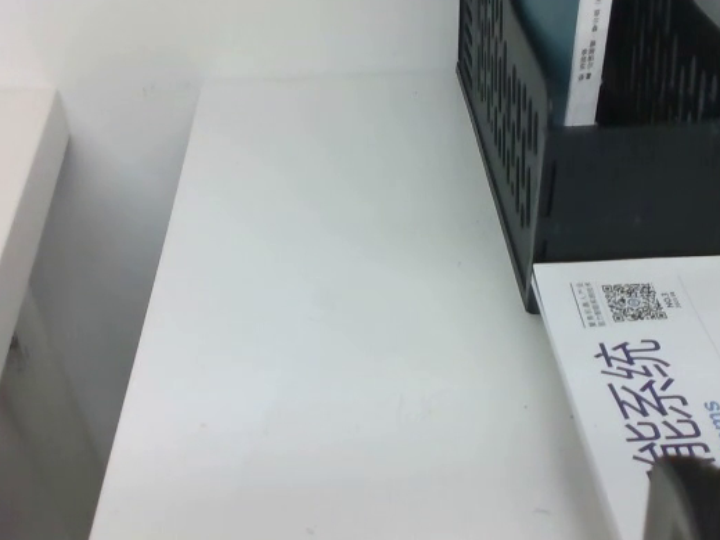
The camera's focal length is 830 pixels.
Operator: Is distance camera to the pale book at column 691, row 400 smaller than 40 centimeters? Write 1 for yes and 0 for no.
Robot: 1
